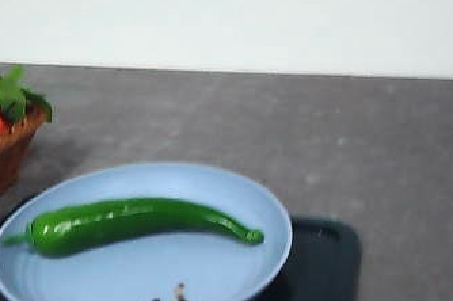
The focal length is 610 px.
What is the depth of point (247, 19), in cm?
74.9
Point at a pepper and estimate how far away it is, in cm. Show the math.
Location: (71, 229)
Opposite edges: (25, 231), (234, 218)
Size in pixels = sqrt((234 - 25)**2 + (231 - 218)**2) = 209 px
Real size ~ 14.5 cm
Distance from the camera = focal length * real size / size in pixels = 610 * 14.5 / 209 = 42.3 cm
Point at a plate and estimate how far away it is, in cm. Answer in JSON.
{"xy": [90, 293], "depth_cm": 39.5}
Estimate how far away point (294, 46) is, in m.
0.75
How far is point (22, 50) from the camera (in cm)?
88.0
